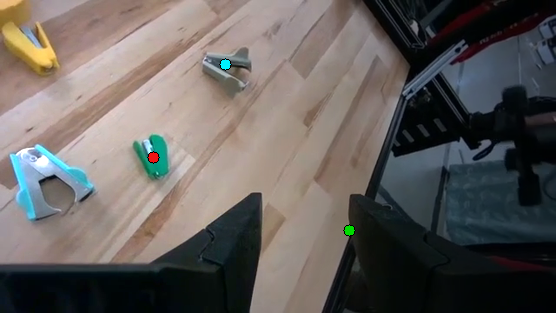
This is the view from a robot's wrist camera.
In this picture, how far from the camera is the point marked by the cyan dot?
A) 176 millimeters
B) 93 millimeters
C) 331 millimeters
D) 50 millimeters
C
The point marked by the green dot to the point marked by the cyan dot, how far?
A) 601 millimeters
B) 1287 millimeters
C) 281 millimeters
C
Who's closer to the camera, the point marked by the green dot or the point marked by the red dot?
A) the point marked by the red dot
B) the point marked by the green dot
A
